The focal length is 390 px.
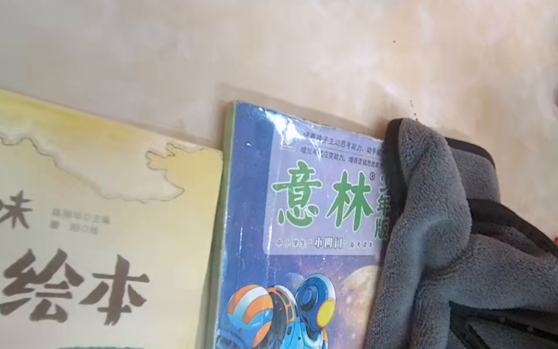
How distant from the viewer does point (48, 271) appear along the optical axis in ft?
0.478

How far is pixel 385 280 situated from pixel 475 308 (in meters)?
0.051

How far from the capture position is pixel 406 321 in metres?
0.212

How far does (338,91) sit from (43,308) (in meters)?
0.163

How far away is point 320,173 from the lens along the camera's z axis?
0.206 meters

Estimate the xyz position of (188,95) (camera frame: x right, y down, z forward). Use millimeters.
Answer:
(-37, -31, 177)

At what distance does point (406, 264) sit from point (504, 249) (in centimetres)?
5.3

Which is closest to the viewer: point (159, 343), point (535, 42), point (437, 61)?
point (159, 343)

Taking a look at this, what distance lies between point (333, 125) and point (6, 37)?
0.142 m

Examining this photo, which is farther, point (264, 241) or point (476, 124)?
point (476, 124)

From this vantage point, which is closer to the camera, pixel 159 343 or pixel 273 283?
pixel 159 343

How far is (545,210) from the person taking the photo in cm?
35.1

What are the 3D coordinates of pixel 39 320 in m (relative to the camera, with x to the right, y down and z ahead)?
(-0.082, 0.048, 0.143)

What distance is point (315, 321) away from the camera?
0.662 feet

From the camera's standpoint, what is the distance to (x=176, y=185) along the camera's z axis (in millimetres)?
169

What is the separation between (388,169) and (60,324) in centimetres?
17.2

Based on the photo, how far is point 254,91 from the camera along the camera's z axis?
19.3cm

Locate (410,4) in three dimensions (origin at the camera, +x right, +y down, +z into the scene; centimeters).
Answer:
(8.6, -10.2, 25.2)

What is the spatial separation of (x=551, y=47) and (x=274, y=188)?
13.21 inches

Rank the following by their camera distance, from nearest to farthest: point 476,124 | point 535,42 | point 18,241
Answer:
point 18,241
point 476,124
point 535,42

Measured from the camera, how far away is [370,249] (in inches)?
8.75

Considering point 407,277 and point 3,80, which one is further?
point 407,277

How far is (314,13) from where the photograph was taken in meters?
0.212
